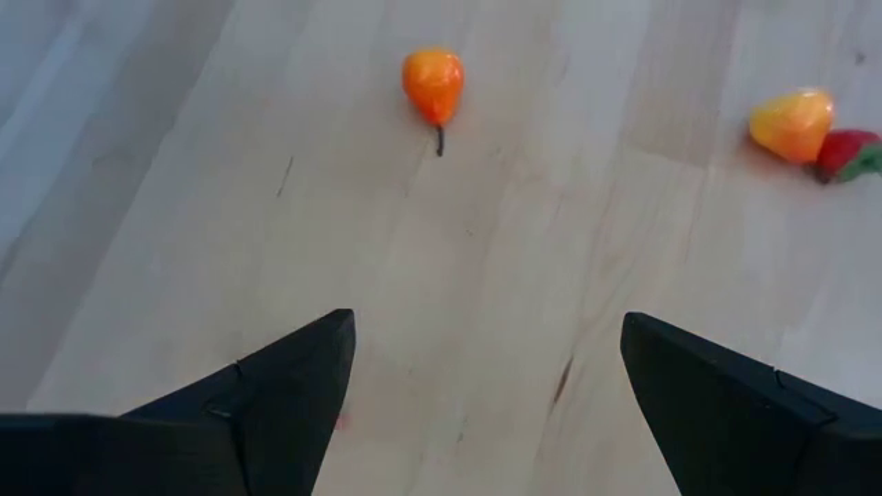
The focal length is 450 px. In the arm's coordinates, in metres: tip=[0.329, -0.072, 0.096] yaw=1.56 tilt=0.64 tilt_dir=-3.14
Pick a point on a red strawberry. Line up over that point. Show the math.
Red strawberry: at (848, 155)
Spot straight below the gripper: (469, 357)
Gap right in the image: about 0.179 m
Gap up in the image: about 0.090 m
Image right, in the arm's axes = (cos(yaw), sin(yaw)) = (cos(1.56), sin(1.56)) = (0.011, 1.000)
Image up, in the arm's axes = (-sin(yaw), cos(yaw)) = (-1.000, 0.011)
Move = gap right * image right + gap up * image up = 0.179 * (0.011, 1.000) + 0.090 * (-1.000, 0.011) = (-0.088, 0.180) m
Target = tip + move = (0.329, -0.072) + (-0.088, 0.180) = (0.241, 0.108) m
Distance to move = sqrt((-0.088)^2 + 0.180^2) = 0.200 m
Lined up to begin with (within 0.02 m)? 0.200 >= 0.02, so no
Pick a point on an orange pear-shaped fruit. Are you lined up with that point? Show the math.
Orange pear-shaped fruit: at (434, 83)
Spot straight below the gripper: (469, 357)
Gap right in the image: about -0.015 m
Gap up in the image: about 0.128 m
Image right, in the arm's axes = (cos(yaw), sin(yaw)) = (cos(1.56), sin(1.56)) = (0.011, 1.000)
Image up, in the arm's axes = (-sin(yaw), cos(yaw)) = (-1.000, 0.011)
Move = gap right * image right + gap up * image up = -0.015 * (0.011, 1.000) + 0.128 * (-1.000, 0.011) = (-0.128, -0.014) m
Target = tip + move = (0.329, -0.072) + (-0.128, -0.014) = (0.201, -0.086) m
Distance to move = sqrt((-0.128)^2 + (-0.014)^2) = 0.129 m
Lined up (within 0.02 m)? 0.129 >= 0.02, so no
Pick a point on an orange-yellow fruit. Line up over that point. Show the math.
Orange-yellow fruit: at (793, 126)
Spot straight below the gripper: (469, 357)
Gap right in the image: about 0.150 m
Gap up in the image: about 0.101 m
Image right, in the arm's axes = (cos(yaw), sin(yaw)) = (cos(1.56), sin(1.56)) = (0.011, 1.000)
Image up, in the arm's axes = (-sin(yaw), cos(yaw)) = (-1.000, 0.011)
Move = gap right * image right + gap up * image up = 0.150 * (0.011, 1.000) + 0.101 * (-1.000, 0.011) = (-0.099, 0.151) m
Target = tip + move = (0.329, -0.072) + (-0.099, 0.151) = (0.230, 0.079) m
Distance to move = sqrt((-0.099)^2 + 0.151^2) = 0.181 m
Lined up to begin with (within 0.02 m)? 0.181 >= 0.02, so no
